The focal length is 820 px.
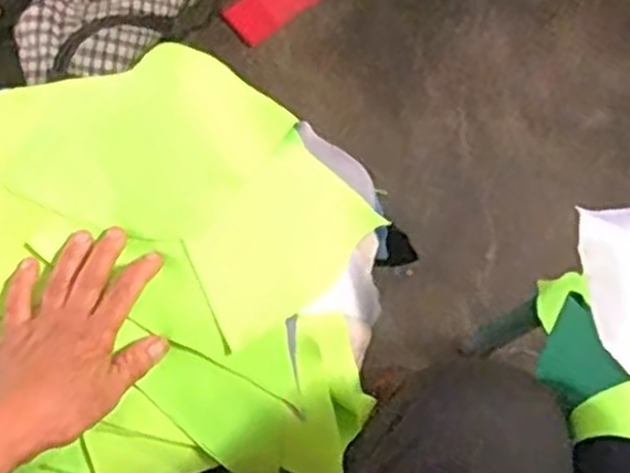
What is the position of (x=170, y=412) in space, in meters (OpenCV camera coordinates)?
(-0.097, 0.119, 0.549)

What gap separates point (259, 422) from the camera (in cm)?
55.6

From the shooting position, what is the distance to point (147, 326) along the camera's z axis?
0.56m

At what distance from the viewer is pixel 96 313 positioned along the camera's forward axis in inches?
21.24

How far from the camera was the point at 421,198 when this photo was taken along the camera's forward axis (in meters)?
1.00

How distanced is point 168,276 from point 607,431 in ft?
0.96

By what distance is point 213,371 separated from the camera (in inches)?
21.73

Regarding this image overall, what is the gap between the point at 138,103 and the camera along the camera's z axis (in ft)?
2.12

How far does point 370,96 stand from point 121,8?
33.1 cm

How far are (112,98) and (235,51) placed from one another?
0.42 metres

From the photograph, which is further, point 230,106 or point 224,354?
point 230,106

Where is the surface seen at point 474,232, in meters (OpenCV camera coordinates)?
(0.191, -0.005, 0.999)

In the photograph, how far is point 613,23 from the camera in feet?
3.67

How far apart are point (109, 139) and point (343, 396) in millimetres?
267

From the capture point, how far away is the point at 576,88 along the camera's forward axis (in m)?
1.08

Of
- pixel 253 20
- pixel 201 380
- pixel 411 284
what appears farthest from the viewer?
pixel 253 20

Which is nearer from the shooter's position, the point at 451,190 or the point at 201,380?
the point at 201,380

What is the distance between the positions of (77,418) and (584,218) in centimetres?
32.9

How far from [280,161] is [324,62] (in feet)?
1.53

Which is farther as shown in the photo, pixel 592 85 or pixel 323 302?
pixel 592 85

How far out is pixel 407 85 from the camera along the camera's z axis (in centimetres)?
106.5

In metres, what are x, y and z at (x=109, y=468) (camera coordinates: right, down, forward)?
(-0.140, 0.158, 0.555)

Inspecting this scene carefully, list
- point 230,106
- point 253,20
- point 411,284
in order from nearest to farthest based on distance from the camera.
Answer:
1. point 230,106
2. point 411,284
3. point 253,20
